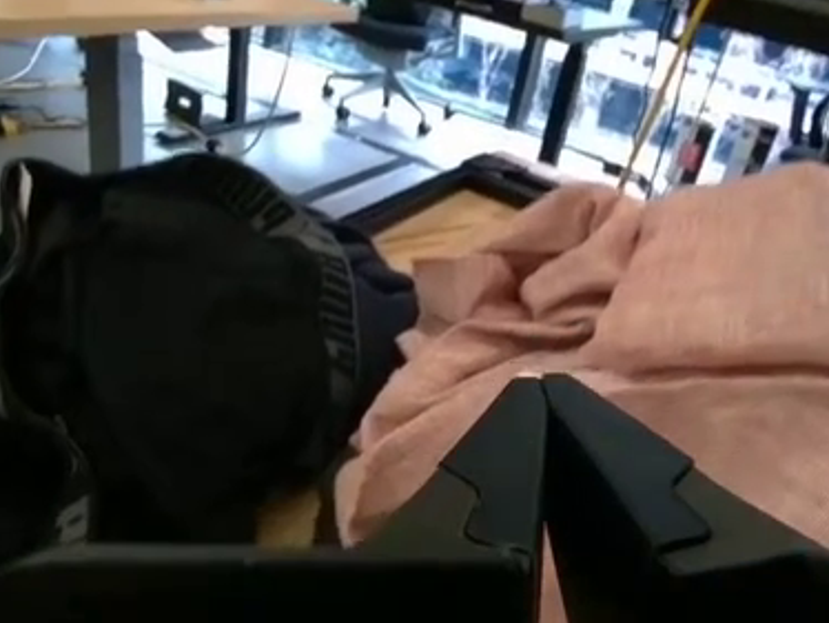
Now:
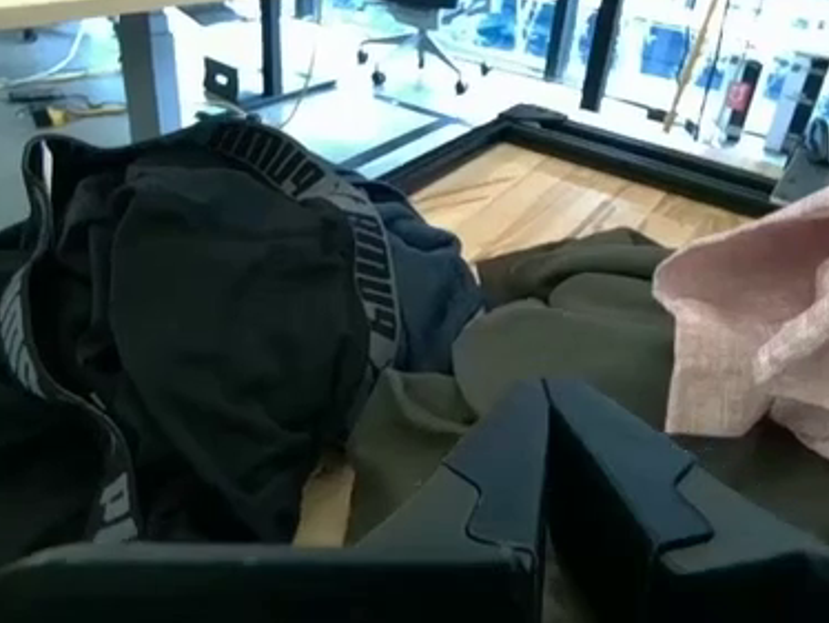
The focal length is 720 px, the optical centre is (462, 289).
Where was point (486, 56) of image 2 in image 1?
[450, 100]
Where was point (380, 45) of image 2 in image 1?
[346, 81]
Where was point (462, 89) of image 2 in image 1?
[424, 130]
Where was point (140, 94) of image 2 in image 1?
[103, 113]
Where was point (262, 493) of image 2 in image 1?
[220, 521]
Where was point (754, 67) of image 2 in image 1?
[707, 130]
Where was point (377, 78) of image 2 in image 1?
[342, 113]
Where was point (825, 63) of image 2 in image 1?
[772, 131]
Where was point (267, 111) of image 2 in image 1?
[228, 138]
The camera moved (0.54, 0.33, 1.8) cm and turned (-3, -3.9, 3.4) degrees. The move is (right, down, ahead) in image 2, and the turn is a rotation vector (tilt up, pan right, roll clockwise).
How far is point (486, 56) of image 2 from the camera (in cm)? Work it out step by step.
Same point in image 1: (450, 100)
Lens distortion: small
Corrected for the turn = (450, 100) rotated by (3, 3.9, -3.4) degrees = (487, 59)
Parallax in y = 59 - 56 = 3 px, too small to triangulate
Depth: about 388.3 cm
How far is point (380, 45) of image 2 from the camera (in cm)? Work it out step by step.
Same point in image 1: (346, 81)
Lens distortion: small
Corrected for the turn = (346, 81) rotated by (3, 3.9, -3.4) degrees = (381, 48)
Parallax in y = 48 - 45 = 3 px, too small to triangulate
Depth: about 368.3 cm
